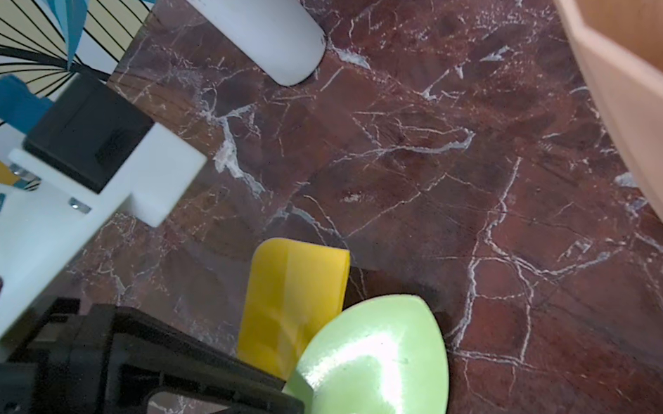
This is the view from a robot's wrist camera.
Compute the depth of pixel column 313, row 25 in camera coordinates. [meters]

about 0.348 m

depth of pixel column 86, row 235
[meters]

about 0.183 m

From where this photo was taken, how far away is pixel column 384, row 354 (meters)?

about 0.217 m

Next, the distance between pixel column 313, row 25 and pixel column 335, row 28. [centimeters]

about 1.7 cm

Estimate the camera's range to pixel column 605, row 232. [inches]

about 7.3 in

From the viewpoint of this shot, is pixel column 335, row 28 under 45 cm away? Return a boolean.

true

